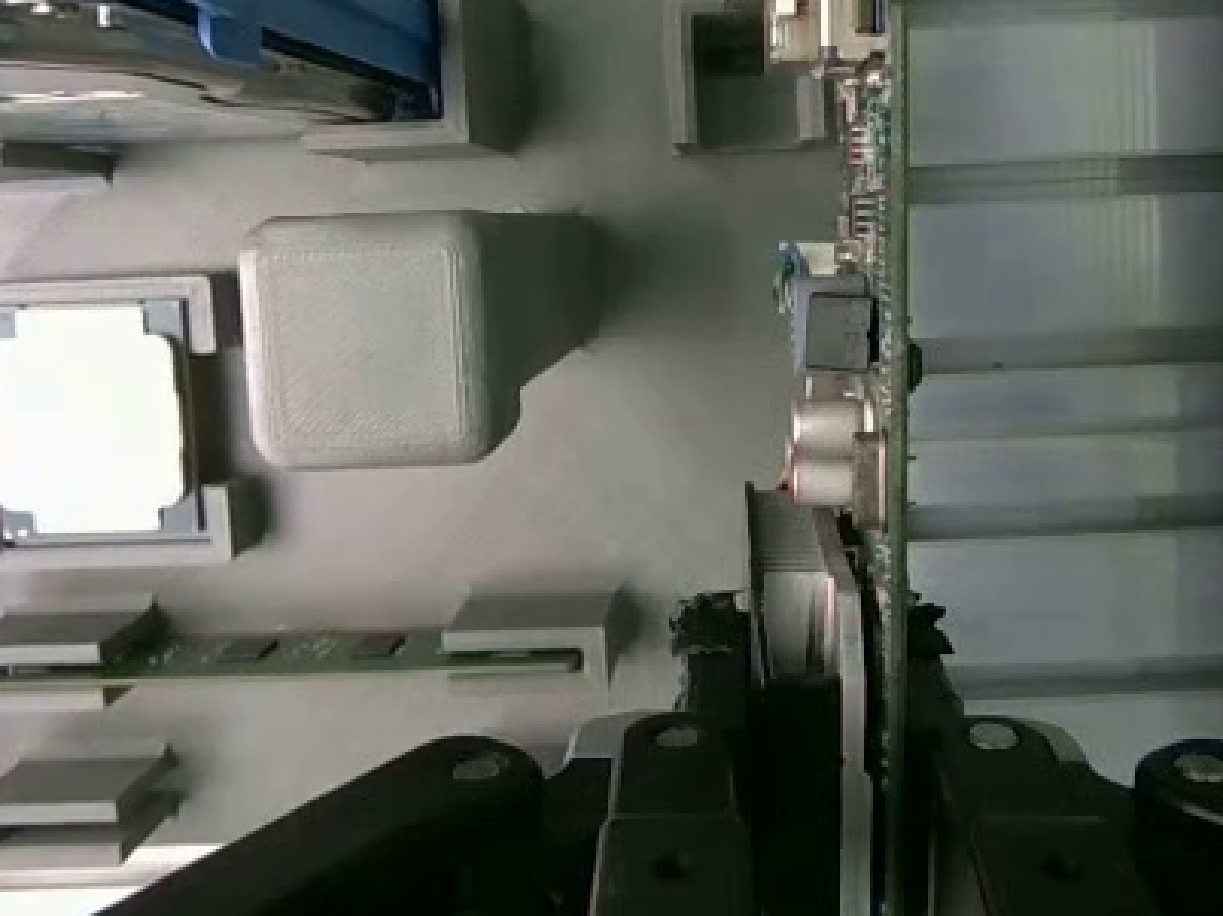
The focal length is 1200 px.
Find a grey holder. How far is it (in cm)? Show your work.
Location: (397, 327)
Endpoints: (415, 213), (424, 463)
Apparent size = √((424 - 415)² + (463 - 213)²) = 250 px
Real size ≈ 2.8 cm
Distance = focal length · real size / apparent size = 1200 · 2.8 / 250 = 13.4 cm
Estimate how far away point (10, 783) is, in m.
0.271
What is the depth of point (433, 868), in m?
0.093
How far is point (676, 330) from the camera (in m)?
0.275
